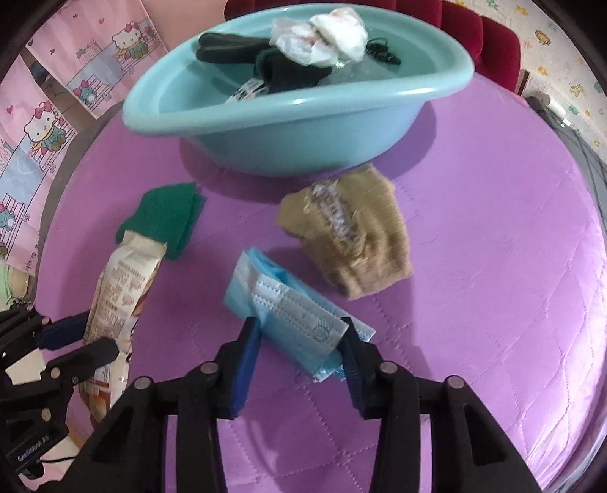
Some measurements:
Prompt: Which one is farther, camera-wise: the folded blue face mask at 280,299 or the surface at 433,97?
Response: The folded blue face mask at 280,299.

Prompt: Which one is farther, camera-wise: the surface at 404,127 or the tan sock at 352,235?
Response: The surface at 404,127.

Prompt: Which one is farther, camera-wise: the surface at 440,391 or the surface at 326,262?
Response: The surface at 326,262.

